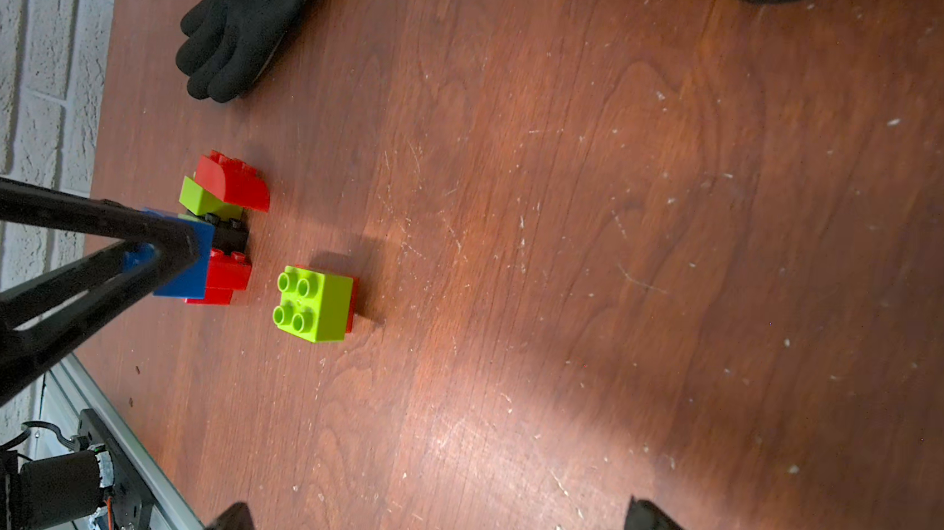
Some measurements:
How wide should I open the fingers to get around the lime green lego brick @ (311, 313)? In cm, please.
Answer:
4
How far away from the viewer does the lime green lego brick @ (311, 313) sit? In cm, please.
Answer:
18
